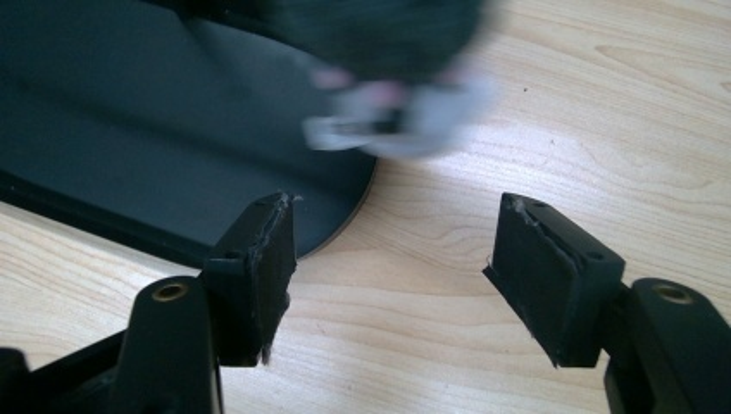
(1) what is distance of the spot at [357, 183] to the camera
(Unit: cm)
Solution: 22.0
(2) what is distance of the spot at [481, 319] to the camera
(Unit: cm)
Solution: 21.1
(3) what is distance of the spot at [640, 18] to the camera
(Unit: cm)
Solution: 23.2
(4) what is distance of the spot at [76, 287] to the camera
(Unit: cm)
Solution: 22.2
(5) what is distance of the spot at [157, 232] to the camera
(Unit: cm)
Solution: 22.2
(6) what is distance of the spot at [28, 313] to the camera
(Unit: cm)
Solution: 22.2
